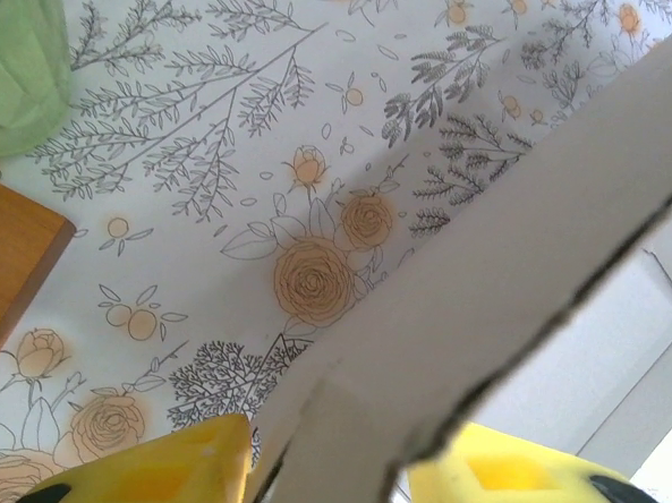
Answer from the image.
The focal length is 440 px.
In the picture, is moving to the wooden block at pixel (10, 240) from the centre a move towards or away from the left edge?
Towards
If the photo were a map with north at the top, would the green cup at pixel (10, 42) be south of the wooden block at pixel (10, 240)?
No
